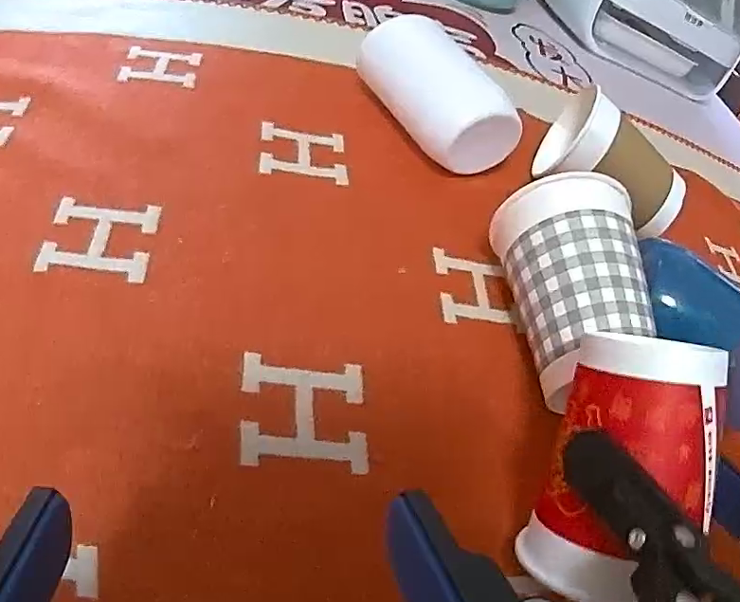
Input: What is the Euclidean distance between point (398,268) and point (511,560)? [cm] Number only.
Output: 14.2
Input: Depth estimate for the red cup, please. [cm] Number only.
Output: 16.5
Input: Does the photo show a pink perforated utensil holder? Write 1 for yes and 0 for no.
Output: 0
